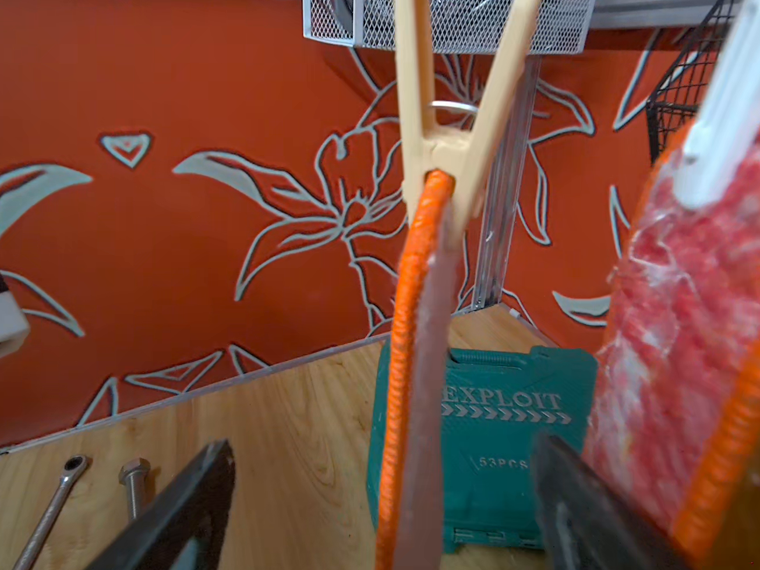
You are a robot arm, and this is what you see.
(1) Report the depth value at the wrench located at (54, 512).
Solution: 32.6 cm
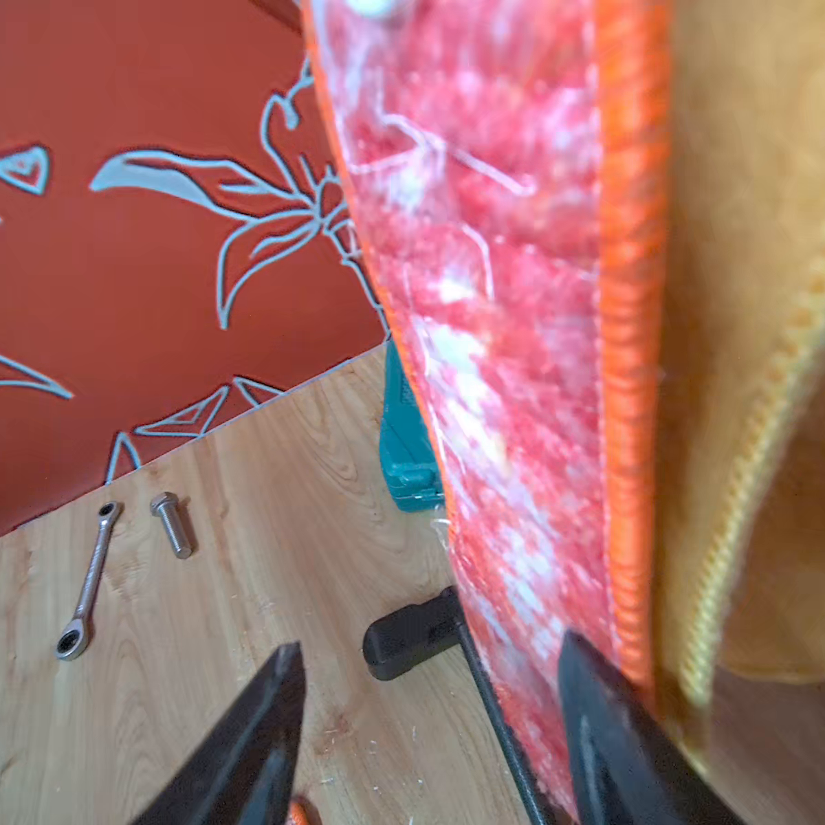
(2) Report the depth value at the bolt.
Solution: 41.0 cm
